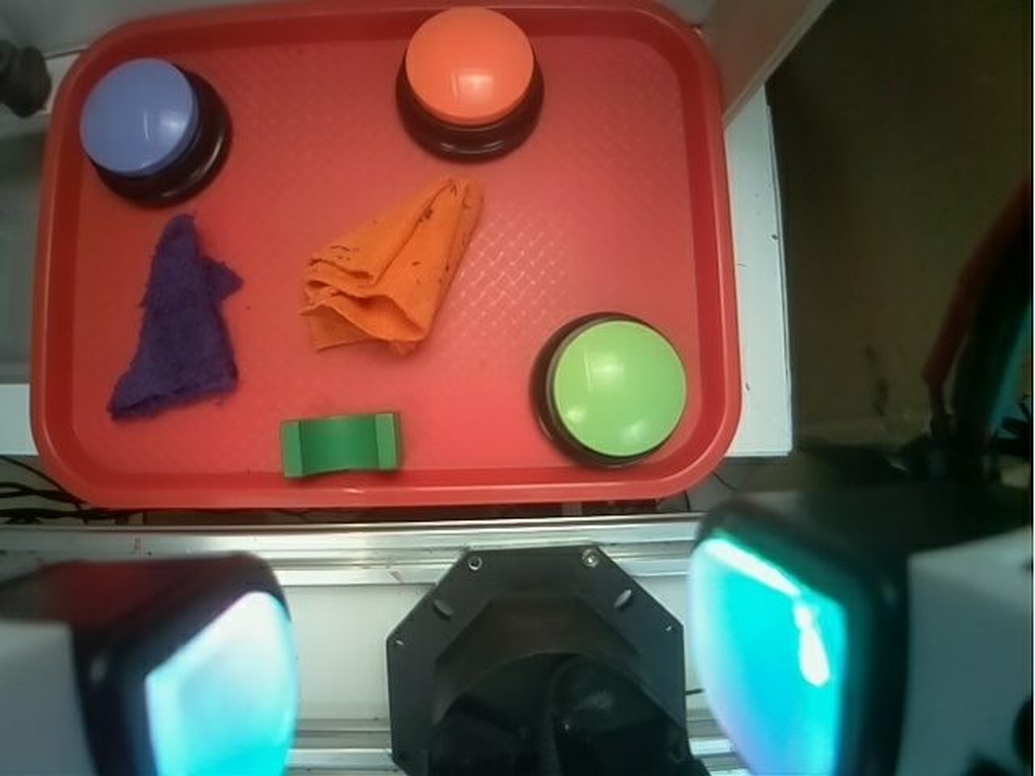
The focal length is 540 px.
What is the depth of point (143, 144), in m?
0.288
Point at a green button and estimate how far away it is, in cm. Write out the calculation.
Pixel: (613, 388)
Edge pixels: (547, 388), (686, 388)
Size in pixels = 686 - 547 = 139 px
True size ~ 7.2 cm
Depth = focal length * true size / size in pixels = 540 * 7.2 / 139 = 28.0 cm
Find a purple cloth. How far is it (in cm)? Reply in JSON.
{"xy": [175, 322], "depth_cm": 29.4}
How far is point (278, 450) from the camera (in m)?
0.300
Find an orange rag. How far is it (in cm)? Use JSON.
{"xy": [388, 270], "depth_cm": 26.2}
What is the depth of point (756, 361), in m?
0.317
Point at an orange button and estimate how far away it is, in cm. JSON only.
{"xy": [468, 67], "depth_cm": 28.2}
